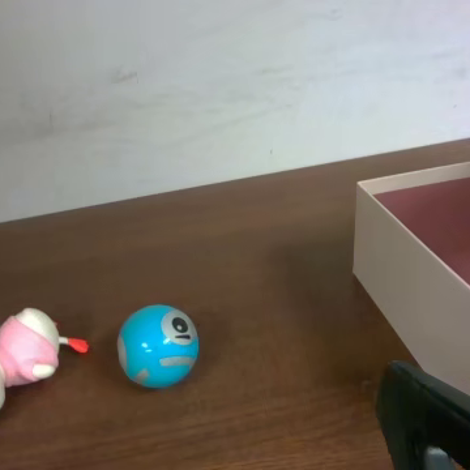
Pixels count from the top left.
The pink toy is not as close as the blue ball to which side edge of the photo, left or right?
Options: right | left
right

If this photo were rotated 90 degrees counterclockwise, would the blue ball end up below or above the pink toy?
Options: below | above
above

